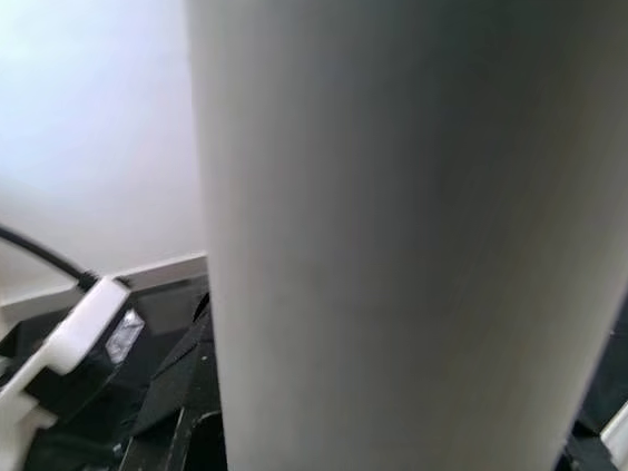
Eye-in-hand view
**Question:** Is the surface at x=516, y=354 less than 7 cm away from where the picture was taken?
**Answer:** yes

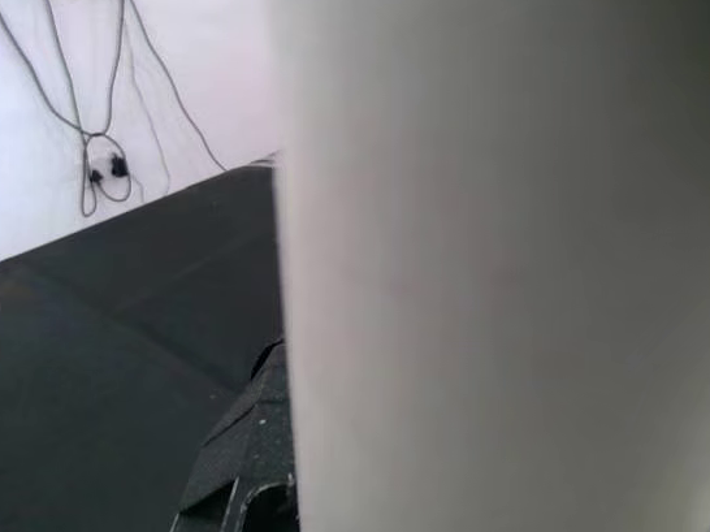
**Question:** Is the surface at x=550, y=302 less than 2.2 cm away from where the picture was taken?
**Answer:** no

